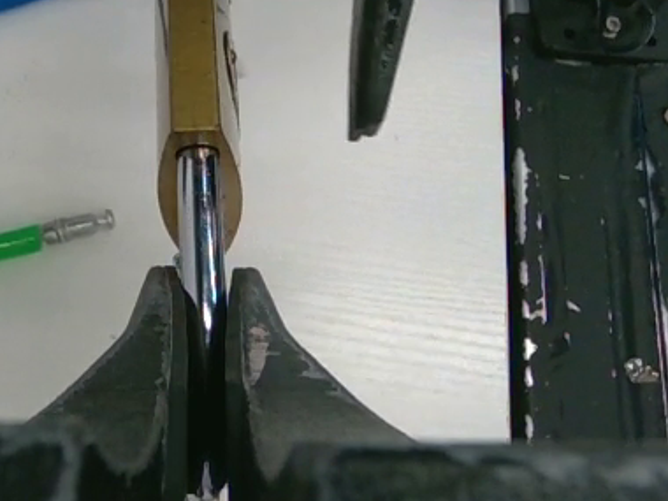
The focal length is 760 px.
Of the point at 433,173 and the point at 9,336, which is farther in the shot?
the point at 433,173

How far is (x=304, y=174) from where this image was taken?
361 mm

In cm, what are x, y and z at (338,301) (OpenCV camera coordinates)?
(0.1, 2.2, 34.6)

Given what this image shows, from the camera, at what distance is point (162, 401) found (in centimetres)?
8.3

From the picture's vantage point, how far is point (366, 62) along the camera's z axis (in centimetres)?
12.6

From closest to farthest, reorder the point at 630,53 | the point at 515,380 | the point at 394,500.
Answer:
the point at 394,500, the point at 515,380, the point at 630,53

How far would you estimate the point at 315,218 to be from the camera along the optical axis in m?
0.355

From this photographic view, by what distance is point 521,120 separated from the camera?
38.3 cm

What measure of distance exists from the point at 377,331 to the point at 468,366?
42 mm

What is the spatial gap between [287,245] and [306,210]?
0.064ft

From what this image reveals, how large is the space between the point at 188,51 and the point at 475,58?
0.283m

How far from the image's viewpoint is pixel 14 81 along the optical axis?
13.90 inches

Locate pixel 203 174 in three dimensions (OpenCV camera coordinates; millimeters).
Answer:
(-23, -13, 129)

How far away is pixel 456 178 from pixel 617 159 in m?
0.079

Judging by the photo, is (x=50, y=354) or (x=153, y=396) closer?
(x=153, y=396)

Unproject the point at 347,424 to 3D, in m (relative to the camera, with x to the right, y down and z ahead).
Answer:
(0.001, 0.017, 0.078)

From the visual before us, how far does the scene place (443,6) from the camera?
1.306ft

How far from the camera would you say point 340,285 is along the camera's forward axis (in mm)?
348

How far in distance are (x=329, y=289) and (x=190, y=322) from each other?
0.235 metres

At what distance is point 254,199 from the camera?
35.3 centimetres

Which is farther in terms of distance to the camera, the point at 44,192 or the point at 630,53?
the point at 630,53

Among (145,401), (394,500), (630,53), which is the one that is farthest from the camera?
(630,53)

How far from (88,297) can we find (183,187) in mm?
220
